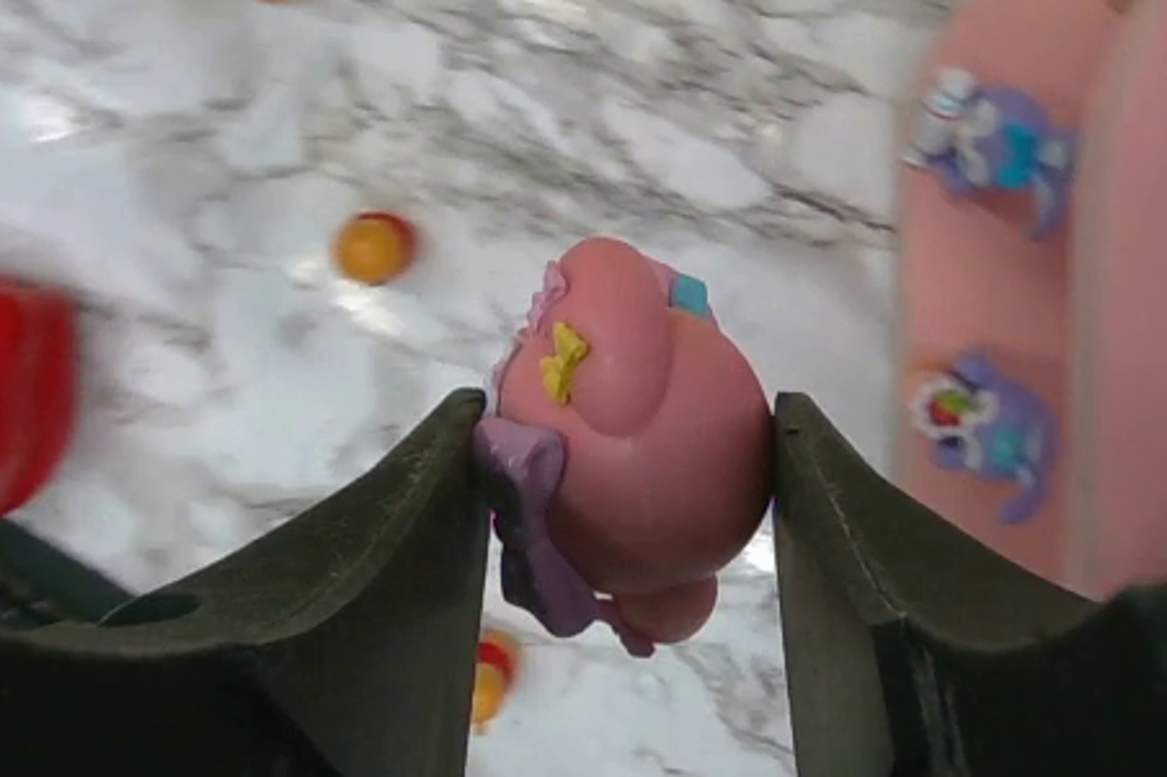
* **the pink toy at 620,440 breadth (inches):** 1.5
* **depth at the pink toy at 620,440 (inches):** 4.9
